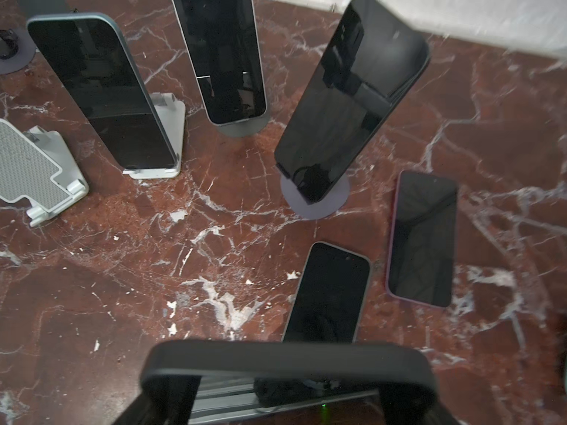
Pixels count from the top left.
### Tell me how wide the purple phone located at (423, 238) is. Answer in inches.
2.9 inches.

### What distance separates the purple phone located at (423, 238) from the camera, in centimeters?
29.0 centimeters.

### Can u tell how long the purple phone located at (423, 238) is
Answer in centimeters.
14.7 centimeters.

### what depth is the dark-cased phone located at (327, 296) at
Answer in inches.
10.8 inches.

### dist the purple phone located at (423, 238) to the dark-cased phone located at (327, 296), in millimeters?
129 millimeters.

